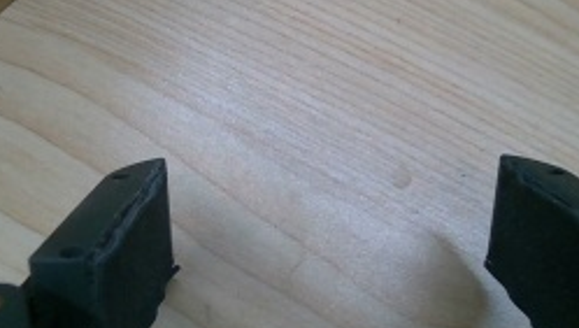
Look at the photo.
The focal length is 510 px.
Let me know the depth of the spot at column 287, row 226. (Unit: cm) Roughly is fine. Roughly 11 cm.
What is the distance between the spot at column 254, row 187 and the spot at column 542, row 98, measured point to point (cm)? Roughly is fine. Around 8 cm, point to point.
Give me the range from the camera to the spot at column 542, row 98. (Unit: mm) Depth: 132 mm.
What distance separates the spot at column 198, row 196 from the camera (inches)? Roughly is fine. 5 in from the camera.
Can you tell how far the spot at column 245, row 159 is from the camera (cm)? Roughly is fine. Close to 12 cm.
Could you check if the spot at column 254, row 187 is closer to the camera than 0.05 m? No.
